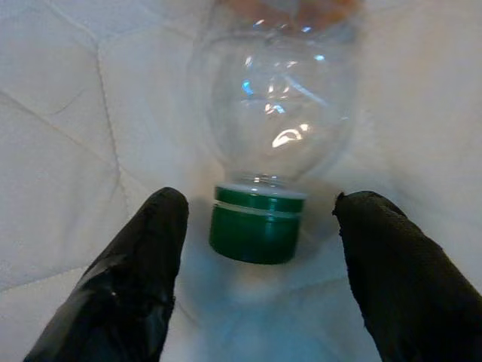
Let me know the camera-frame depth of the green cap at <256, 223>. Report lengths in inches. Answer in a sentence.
The estimated depth of the green cap at <256, 223> from the camera is 3.6 in.
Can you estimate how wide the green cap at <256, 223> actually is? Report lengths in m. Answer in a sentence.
The width of the green cap at <256, 223> is 0.028 m.
